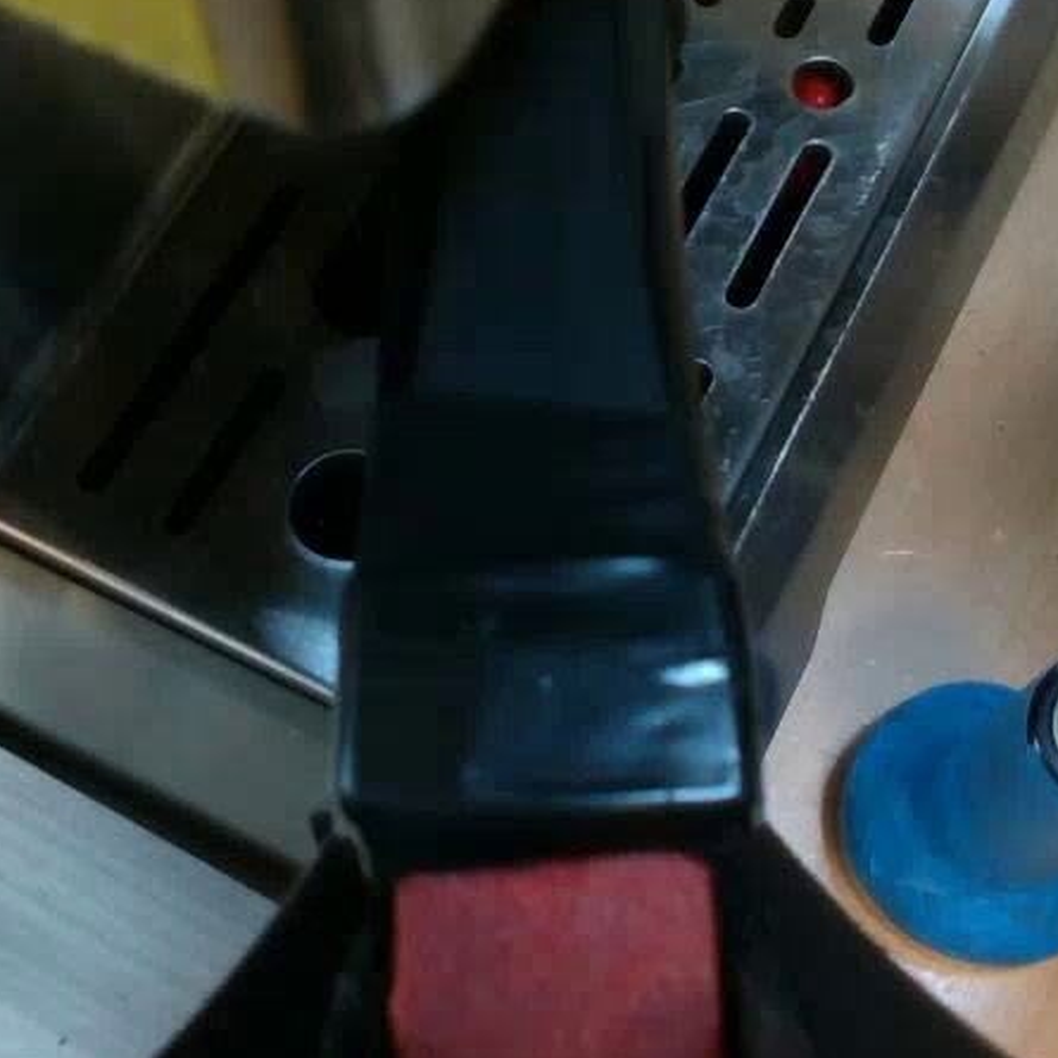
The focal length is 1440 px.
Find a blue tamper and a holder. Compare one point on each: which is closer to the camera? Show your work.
Blue tamper: pixel (987, 816), depth ≈ 22.6 cm
Holder: pixel (533, 438), depth ≈ 9.3 cm
Depths: 9.3 < 22.6
Closer to the camera: holder
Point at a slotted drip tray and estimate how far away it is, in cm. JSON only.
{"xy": [830, 222], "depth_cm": 24.7}
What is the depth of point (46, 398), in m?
0.23
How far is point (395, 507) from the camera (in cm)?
9.1
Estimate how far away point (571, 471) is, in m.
0.09
